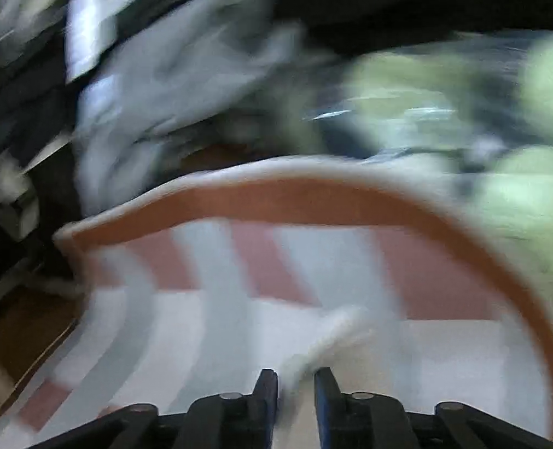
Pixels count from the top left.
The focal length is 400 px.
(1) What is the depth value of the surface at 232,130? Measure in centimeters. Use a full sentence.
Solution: In camera coordinates, the surface at 232,130 has a depth of 33 centimeters.
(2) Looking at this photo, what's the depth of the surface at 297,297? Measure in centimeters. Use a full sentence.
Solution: The estimated depth of the surface at 297,297 from the camera is 27 centimeters.
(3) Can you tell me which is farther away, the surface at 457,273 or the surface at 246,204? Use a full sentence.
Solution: Of the surface at 457,273 and the surface at 246,204, the more distant from the viewpoint is the surface at 246,204.
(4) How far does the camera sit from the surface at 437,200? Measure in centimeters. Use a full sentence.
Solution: In camera coordinates, the surface at 437,200 has a depth of 16 centimeters.
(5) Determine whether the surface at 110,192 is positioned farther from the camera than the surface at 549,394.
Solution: Yes
